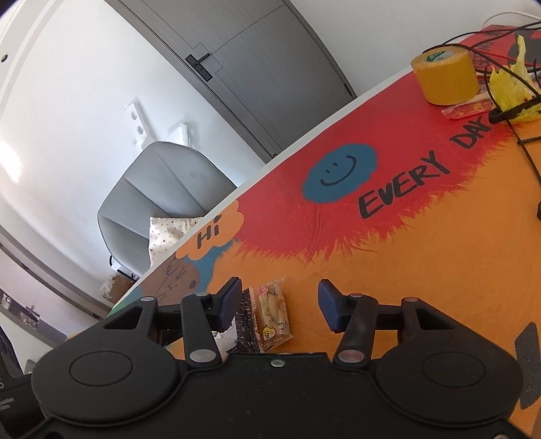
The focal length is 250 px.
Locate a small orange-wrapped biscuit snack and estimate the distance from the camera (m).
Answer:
[272,315], 0.185 m

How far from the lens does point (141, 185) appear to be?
799mm

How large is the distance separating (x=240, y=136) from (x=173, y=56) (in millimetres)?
769

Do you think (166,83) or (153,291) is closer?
(153,291)

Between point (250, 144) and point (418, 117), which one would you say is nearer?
point (418, 117)

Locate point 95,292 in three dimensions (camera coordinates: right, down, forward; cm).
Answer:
(-205.6, 78.2, 221.1)

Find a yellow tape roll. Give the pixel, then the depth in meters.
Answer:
(444, 76), 0.192 meters

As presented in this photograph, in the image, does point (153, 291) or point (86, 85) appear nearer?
point (153, 291)

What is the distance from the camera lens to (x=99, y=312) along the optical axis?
87.53 inches

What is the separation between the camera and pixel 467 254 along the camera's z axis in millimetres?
132

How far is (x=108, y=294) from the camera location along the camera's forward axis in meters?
2.050

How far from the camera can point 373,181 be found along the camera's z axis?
9.00 inches

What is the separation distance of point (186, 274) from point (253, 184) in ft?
0.560

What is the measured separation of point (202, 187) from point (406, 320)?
82.6 cm

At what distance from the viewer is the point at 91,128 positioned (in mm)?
1408

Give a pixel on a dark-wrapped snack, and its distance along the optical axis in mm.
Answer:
(242, 324), 186 mm

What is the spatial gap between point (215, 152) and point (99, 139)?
3.057 feet

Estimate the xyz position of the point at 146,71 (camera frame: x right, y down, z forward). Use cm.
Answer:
(-88.0, -101.5, 129.2)

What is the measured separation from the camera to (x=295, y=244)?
9.66 inches

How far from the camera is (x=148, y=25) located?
109.1 centimetres
